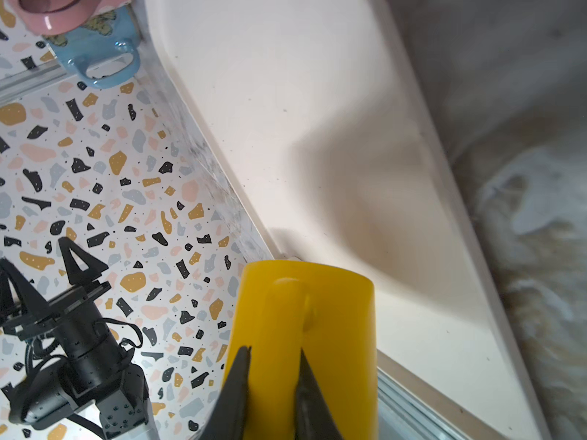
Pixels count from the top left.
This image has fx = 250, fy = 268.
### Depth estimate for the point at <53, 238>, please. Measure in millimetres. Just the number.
601

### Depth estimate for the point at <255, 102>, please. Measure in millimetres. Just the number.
175

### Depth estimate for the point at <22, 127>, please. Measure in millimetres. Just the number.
564

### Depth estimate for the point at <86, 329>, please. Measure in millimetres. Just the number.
327

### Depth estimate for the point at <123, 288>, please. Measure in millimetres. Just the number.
670

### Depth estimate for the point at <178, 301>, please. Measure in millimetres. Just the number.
728

